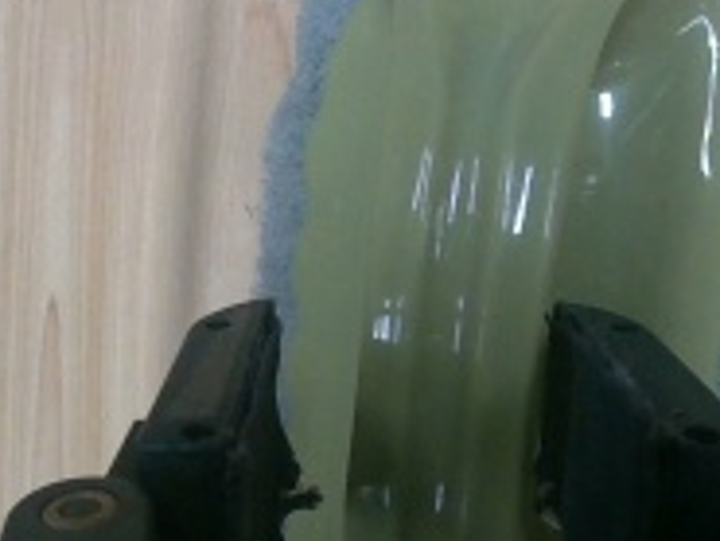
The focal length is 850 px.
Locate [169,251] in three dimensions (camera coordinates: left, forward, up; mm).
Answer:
(46, 204, 4)

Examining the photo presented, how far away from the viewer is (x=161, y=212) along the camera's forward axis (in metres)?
0.205

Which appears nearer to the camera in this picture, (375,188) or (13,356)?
(375,188)

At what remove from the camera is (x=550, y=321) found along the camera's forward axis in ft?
0.316

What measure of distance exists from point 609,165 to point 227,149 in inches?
4.53

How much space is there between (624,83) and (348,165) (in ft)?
0.111

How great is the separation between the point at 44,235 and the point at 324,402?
0.147 m

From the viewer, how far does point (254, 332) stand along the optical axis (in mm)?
98

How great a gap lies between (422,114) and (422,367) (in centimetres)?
2.9

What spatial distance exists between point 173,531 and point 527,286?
0.047m

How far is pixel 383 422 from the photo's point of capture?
99 millimetres

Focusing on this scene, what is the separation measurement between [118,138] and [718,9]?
0.148m

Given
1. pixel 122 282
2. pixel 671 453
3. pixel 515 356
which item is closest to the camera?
pixel 671 453

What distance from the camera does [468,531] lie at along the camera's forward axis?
96 mm

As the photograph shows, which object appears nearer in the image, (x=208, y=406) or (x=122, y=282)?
(x=208, y=406)

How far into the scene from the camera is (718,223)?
0.348ft

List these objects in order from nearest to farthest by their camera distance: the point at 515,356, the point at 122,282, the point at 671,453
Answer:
the point at 671,453 → the point at 515,356 → the point at 122,282

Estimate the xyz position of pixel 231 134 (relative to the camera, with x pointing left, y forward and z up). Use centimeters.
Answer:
(2.9, 19.6, 3.1)

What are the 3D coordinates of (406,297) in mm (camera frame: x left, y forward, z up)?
(-5, 98, -3)

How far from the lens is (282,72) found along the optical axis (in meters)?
0.188

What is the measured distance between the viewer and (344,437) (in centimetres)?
10.0

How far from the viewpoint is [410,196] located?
0.322 ft
